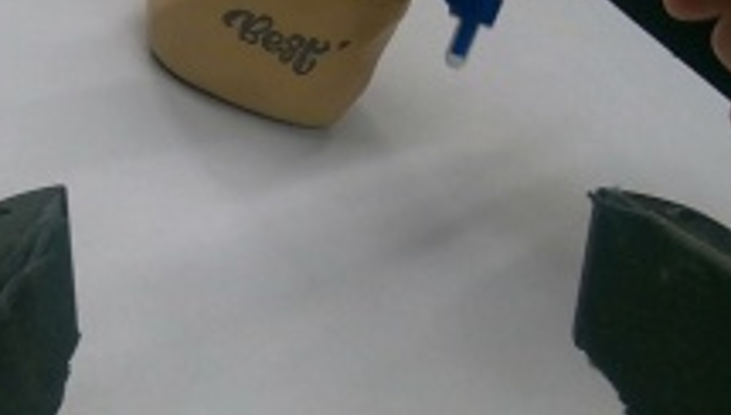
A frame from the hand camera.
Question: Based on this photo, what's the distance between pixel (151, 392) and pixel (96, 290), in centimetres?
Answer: About 3.0 centimetres.

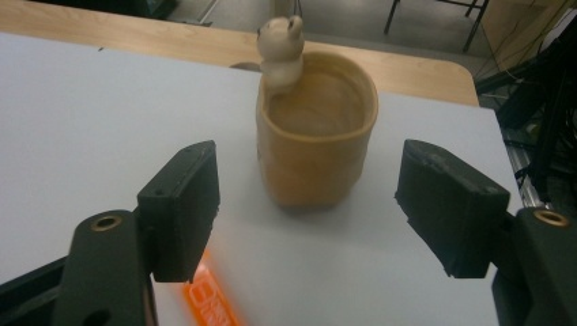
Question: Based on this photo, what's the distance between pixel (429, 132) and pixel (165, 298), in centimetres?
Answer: About 23.5 centimetres.

